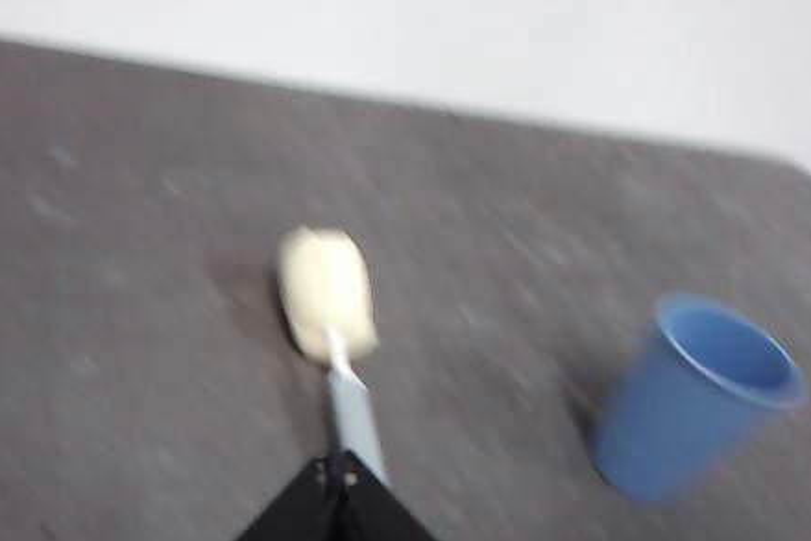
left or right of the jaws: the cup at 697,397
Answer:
right
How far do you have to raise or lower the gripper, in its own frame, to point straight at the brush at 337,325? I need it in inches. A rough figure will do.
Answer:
4 down
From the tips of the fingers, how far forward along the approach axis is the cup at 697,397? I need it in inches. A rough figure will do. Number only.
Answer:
12
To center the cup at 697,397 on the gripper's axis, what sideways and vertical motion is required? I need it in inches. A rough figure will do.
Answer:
8 right, then 5 down
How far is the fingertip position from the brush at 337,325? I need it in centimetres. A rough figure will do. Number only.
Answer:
37
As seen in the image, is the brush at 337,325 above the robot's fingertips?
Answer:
yes
